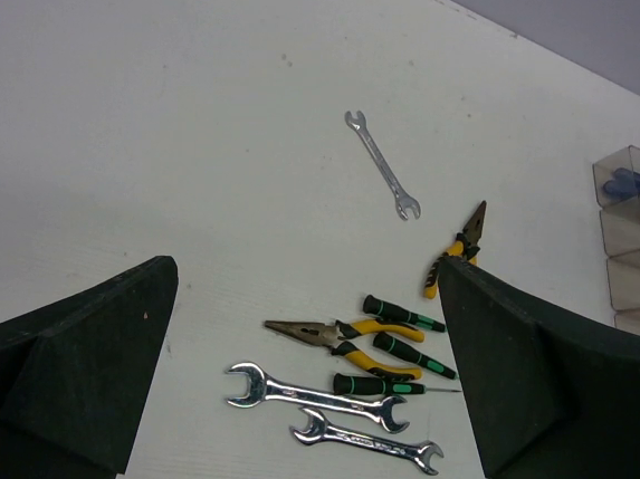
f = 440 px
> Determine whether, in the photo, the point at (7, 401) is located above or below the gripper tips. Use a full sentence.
The point at (7, 401) appears below the gripper tips in the photo.
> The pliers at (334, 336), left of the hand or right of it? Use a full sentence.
The lateral correction needed for the pliers at (334, 336) is to the right.
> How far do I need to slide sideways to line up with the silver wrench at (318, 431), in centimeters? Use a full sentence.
With respect to the gripper tips, the lateral displacement of the silver wrench at (318, 431) is 0.2 centimetres to the right.
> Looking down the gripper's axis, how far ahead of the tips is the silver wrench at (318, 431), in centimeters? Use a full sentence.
The silver wrench at (318, 431) lies ahead of the gripper tips, along the gripper axis, by 1.5 centimetres.
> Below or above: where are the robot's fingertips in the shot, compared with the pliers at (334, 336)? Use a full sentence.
The robot's fingertips appear above the pliers at (334, 336) in the shot.
